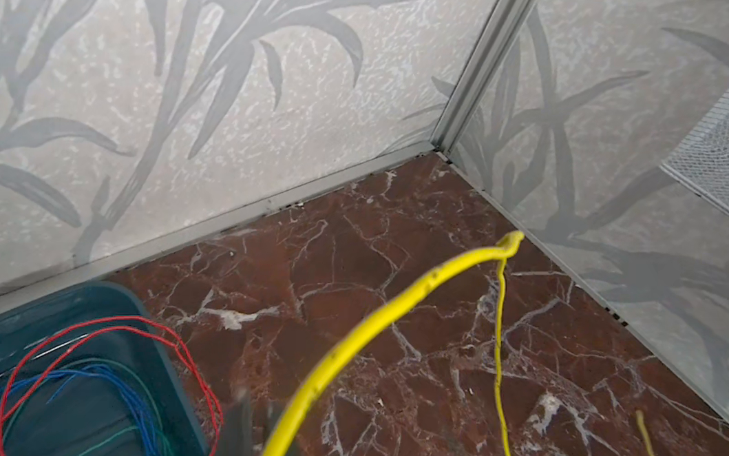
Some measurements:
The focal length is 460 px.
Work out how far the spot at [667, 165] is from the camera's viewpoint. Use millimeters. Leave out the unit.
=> 546
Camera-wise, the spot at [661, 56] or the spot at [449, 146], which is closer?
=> spot at [661, 56]
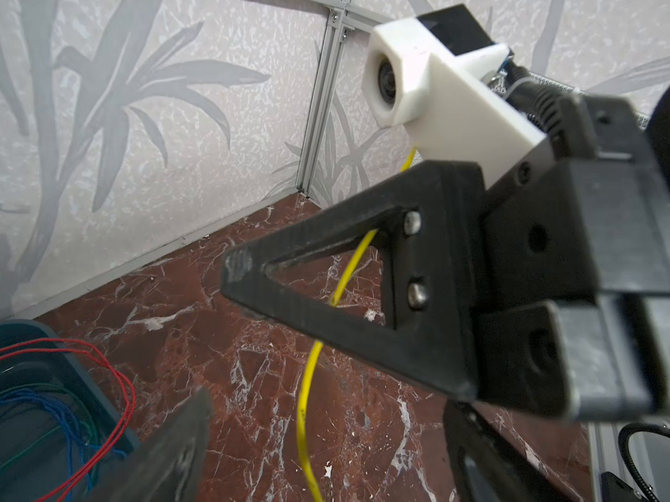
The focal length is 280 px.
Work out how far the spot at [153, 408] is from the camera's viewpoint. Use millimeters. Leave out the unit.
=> 324
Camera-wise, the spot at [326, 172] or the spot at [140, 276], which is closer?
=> spot at [140, 276]
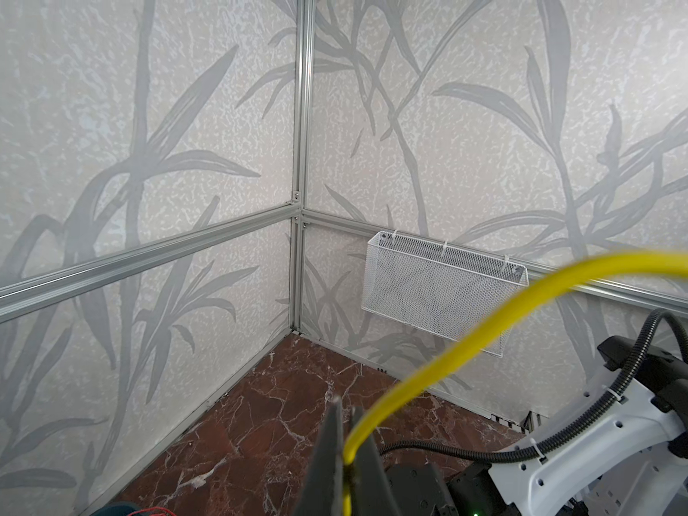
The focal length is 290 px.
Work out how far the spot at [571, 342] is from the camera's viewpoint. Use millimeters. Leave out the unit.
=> 670
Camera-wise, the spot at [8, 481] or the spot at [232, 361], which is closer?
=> spot at [8, 481]
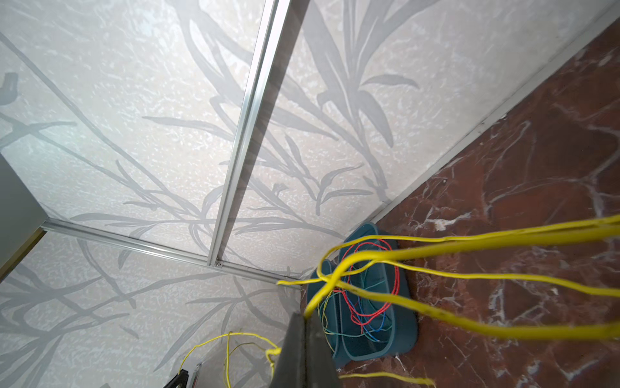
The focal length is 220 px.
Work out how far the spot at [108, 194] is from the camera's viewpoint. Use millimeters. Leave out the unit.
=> 645
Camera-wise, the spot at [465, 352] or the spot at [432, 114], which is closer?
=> spot at [465, 352]
